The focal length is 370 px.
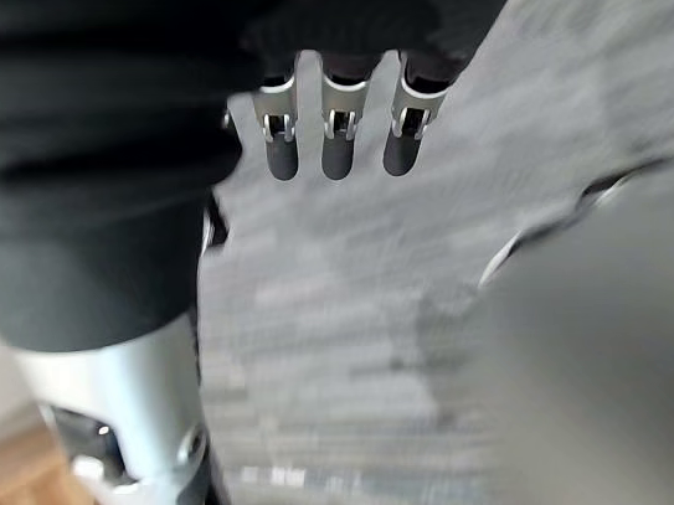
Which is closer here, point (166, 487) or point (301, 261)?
point (166, 487)

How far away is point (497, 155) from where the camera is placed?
0.660m

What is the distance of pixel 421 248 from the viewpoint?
72.6cm

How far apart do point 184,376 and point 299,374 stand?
79.6 centimetres

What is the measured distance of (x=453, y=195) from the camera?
694 millimetres

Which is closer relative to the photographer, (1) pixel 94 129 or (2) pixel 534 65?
(1) pixel 94 129

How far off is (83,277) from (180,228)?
0.021m

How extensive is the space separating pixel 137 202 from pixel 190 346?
0.173 feet

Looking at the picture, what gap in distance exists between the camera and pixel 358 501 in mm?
826

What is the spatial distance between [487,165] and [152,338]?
0.675m

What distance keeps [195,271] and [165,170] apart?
0.039 metres

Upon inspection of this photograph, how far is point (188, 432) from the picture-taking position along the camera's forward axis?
111 millimetres

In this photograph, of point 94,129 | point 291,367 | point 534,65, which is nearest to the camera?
point 94,129

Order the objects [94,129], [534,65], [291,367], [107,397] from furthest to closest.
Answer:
1. [291,367]
2. [534,65]
3. [107,397]
4. [94,129]

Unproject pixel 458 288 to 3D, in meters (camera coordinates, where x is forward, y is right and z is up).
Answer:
(0.704, 0.223, -0.067)

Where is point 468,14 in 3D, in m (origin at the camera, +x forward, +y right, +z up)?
(0.070, 0.023, 0.043)

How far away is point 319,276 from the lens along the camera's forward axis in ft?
2.695

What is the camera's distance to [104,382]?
87 mm

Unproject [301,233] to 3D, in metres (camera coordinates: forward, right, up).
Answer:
(0.834, -0.081, 0.041)

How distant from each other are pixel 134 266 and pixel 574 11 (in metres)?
0.769

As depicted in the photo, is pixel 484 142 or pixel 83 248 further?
pixel 484 142

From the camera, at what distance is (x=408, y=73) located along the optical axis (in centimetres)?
11.7

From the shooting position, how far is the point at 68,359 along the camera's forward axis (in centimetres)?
8.3
